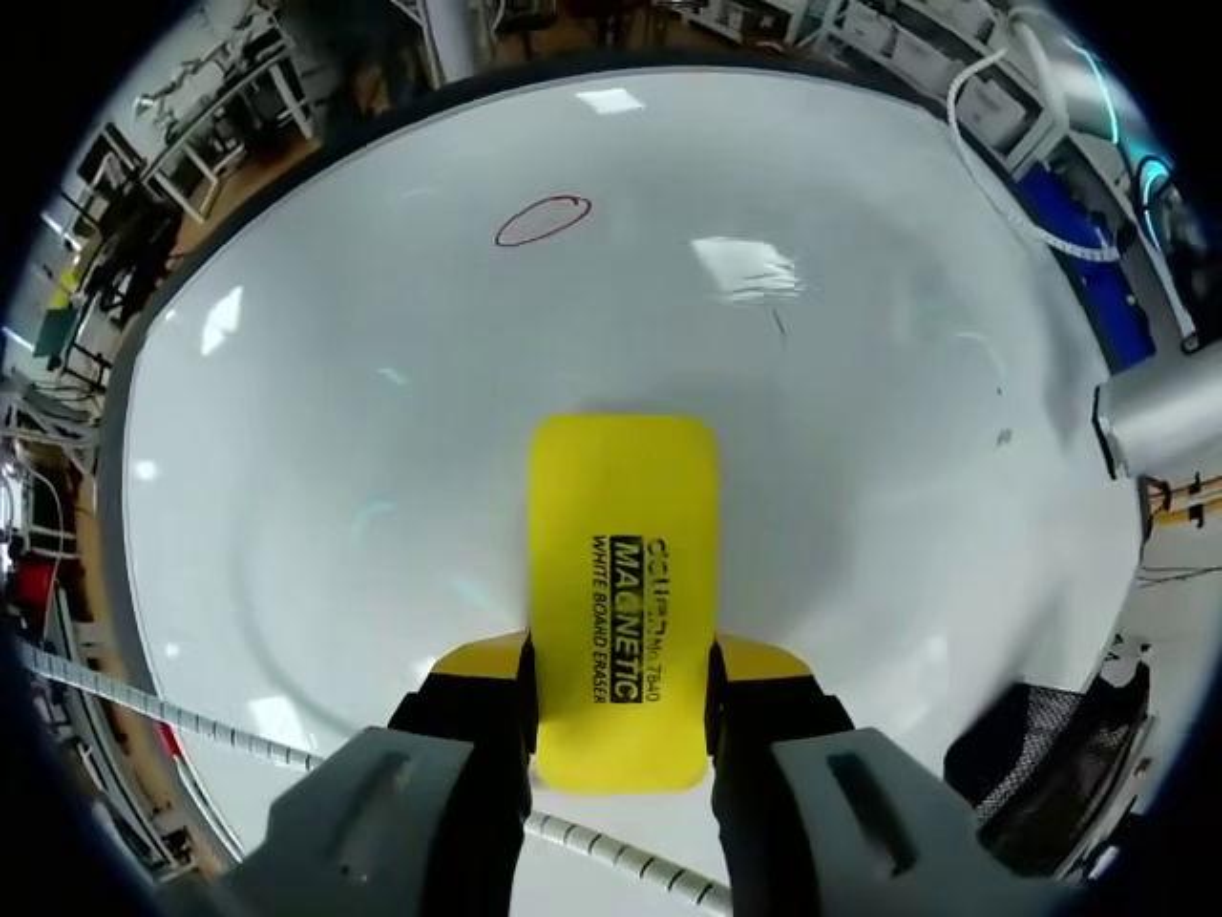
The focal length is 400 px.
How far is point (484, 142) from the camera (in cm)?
16.5
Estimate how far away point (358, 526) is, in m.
0.125
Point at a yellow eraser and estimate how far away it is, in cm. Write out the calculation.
Location: (621, 482)
Opposite edges: (529, 603), (715, 603)
Size in pixels = 715 - 529 = 186 px
Real size ≈ 4.6 cm
Distance from the camera = focal length · real size / size in pixels = 400 · 4.6 / 186 = 9.9 cm
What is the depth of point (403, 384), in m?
0.136
